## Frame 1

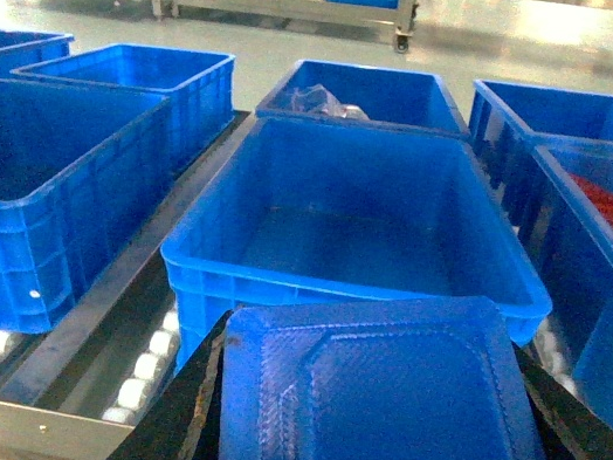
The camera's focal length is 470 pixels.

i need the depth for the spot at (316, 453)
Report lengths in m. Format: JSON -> {"estimate_m": 0.062}
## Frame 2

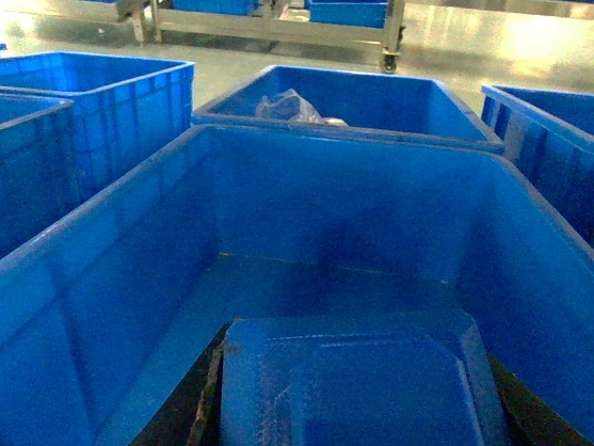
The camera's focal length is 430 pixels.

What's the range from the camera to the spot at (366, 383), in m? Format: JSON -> {"estimate_m": 0.068}
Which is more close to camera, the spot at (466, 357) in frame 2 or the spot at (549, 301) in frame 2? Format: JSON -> {"estimate": "spot at (466, 357) in frame 2"}
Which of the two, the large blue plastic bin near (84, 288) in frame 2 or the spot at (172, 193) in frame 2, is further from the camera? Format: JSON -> {"estimate": "spot at (172, 193) in frame 2"}
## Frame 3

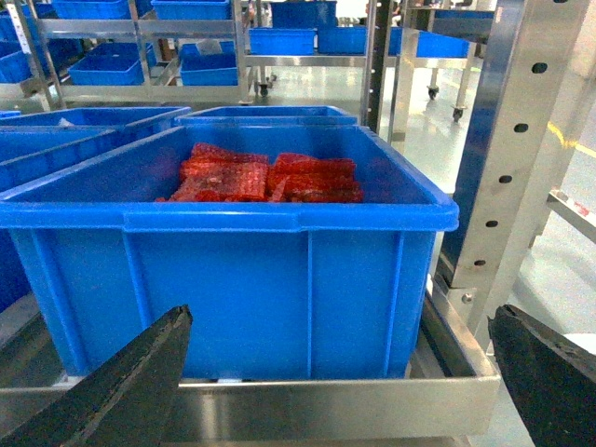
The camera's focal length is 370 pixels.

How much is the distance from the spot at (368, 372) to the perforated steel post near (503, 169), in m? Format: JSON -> {"estimate_m": 0.222}
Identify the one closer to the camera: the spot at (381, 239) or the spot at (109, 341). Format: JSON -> {"estimate": "spot at (381, 239)"}
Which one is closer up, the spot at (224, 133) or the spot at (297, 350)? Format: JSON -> {"estimate": "spot at (297, 350)"}
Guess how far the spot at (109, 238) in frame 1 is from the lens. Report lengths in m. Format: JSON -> {"estimate_m": 0.609}
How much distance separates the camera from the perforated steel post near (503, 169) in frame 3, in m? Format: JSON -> {"estimate_m": 0.342}
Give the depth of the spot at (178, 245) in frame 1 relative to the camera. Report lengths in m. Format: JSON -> {"estimate_m": 0.399}
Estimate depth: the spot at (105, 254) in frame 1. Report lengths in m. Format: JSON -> {"estimate_m": 0.606}
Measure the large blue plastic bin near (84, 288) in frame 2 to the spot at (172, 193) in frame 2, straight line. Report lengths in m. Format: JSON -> {"estimate_m": 0.136}
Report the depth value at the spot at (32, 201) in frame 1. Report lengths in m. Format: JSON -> {"estimate_m": 0.449}
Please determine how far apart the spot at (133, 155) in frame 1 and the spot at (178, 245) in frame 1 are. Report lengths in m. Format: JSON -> {"estimate_m": 0.322}
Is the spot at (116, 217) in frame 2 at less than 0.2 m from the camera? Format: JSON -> {"estimate": false}
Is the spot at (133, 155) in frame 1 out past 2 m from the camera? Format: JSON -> {"estimate": false}
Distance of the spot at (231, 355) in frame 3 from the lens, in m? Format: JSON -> {"estimate_m": 0.318}
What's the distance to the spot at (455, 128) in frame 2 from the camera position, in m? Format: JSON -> {"estimate_m": 0.615}
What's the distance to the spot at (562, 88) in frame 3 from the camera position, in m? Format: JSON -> {"estimate_m": 0.342}
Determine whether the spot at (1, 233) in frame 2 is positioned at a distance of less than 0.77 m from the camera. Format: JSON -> {"estimate": true}
